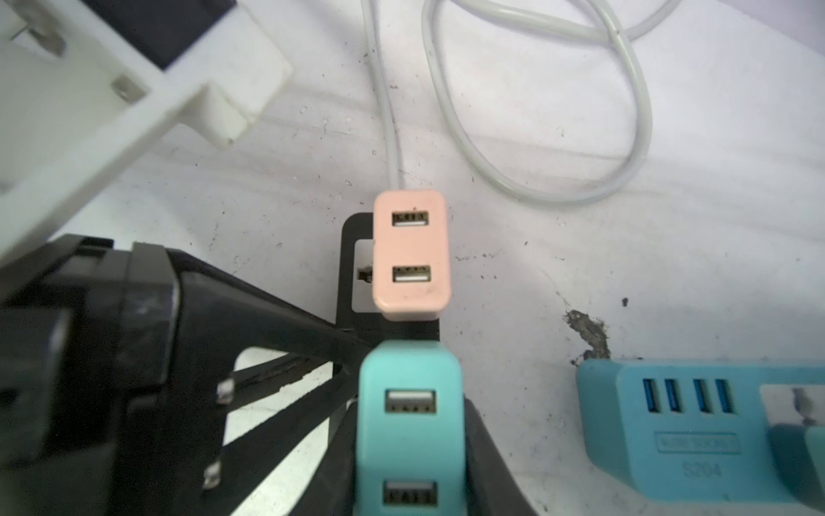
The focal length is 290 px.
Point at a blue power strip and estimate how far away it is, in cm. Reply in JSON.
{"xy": [410, 456], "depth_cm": 6.7}
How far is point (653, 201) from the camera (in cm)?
18.3
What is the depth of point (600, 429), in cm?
13.6
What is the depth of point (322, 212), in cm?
18.4
